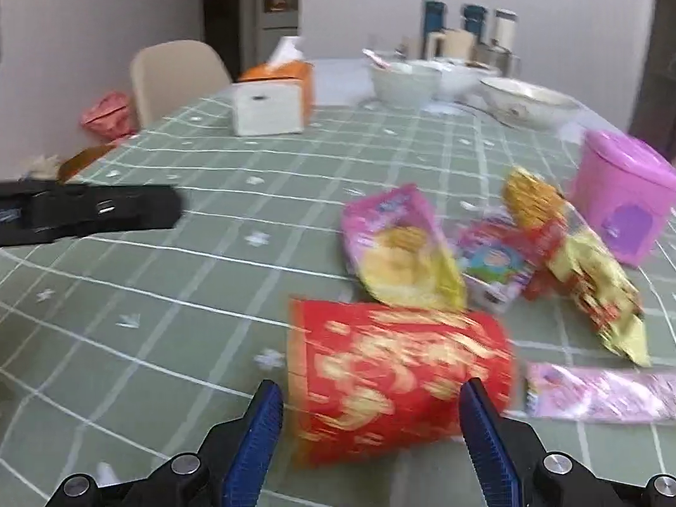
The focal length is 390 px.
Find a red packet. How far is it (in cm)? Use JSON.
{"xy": [377, 378], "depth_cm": 12.4}
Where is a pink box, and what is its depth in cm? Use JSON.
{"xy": [628, 191], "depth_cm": 23.5}
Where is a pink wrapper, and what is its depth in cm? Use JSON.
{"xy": [589, 395], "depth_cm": 17.6}
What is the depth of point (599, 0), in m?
1.277
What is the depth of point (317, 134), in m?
0.461
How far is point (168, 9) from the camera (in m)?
2.015
